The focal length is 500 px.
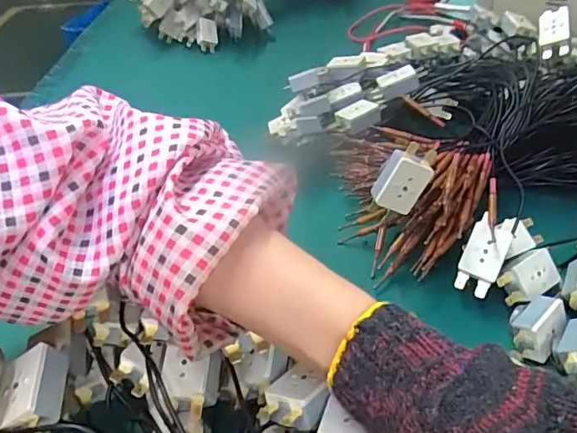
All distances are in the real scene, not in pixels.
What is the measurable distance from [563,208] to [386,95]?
0.661 feet

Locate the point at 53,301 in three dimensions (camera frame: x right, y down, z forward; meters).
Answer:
(-0.115, 0.041, 0.252)

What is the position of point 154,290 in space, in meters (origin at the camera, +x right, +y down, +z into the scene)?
(-0.061, 0.033, 0.231)

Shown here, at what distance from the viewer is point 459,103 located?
56.9 centimetres

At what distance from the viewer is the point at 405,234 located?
401 millimetres

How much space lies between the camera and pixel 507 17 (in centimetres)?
59.7

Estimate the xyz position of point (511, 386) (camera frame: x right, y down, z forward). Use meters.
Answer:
(0.082, 0.062, 0.182)

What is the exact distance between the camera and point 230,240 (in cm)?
23.2

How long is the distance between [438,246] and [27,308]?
0.919 ft

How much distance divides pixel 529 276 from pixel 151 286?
26.5 cm

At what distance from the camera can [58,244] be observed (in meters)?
0.240

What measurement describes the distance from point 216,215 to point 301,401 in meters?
0.102

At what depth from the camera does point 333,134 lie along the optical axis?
0.497 m

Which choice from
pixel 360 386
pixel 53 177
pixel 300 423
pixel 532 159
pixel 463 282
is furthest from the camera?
pixel 532 159

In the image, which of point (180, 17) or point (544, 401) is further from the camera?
point (180, 17)

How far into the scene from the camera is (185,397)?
268 millimetres

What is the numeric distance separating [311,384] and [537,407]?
0.392ft

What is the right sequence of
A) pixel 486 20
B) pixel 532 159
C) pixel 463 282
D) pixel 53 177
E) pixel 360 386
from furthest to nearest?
pixel 486 20, pixel 532 159, pixel 463 282, pixel 53 177, pixel 360 386

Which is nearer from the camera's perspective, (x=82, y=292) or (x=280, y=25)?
(x=82, y=292)

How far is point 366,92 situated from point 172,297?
0.380 m

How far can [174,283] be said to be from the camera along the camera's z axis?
22.3 cm

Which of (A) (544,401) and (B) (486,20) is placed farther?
(B) (486,20)

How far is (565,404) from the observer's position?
0.581ft
